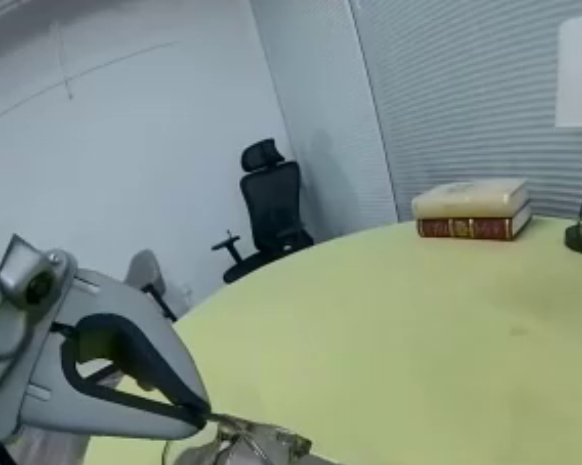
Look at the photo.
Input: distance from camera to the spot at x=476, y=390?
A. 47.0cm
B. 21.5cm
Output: B.
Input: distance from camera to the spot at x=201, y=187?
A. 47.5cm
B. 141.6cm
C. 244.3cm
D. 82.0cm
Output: C.
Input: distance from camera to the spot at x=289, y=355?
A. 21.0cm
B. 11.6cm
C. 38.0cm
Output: C.
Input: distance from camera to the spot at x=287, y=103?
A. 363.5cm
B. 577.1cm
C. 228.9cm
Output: C.
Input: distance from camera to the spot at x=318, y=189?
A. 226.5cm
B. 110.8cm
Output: A.
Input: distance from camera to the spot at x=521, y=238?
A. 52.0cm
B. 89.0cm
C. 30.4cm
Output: A.
